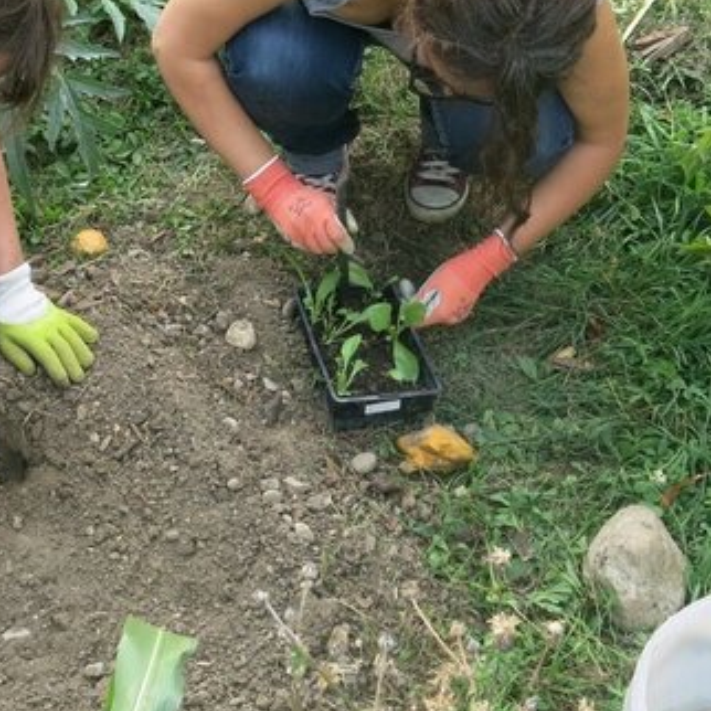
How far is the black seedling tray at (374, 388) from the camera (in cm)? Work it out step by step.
Edges: (297, 292), (431, 411)
Real size ≈ 24.9 cm
Size in pixels = √((431 - 297)² + (411 - 292)²) = 179 px
Focal length ≈ 1460 px
Depth = focal length × real size / size in pixels = 1460 × 24.9 / 179 = 203.1 cm
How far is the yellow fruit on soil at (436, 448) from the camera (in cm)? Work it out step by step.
Edges: (402, 466), (474, 448)
Real size ≈ 10.2 cm
Size in pixels = √((474 - 402)² + (466 - 448)²) = 74 px
Depth = focal length × real size / size in pixels = 1460 × 10.2 / 74 = 201.2 cm
